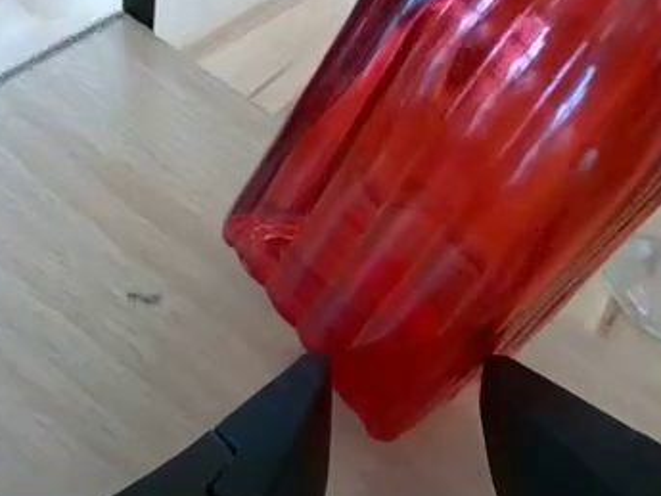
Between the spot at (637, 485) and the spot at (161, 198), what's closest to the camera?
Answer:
The spot at (637, 485).
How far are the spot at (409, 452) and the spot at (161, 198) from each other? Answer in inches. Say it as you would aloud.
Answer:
Three inches.
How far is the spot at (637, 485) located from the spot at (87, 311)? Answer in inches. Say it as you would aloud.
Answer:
Four inches.
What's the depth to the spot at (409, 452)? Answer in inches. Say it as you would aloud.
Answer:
Five inches.
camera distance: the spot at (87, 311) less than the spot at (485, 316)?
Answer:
No.
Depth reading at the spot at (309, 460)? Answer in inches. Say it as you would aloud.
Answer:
Three inches.
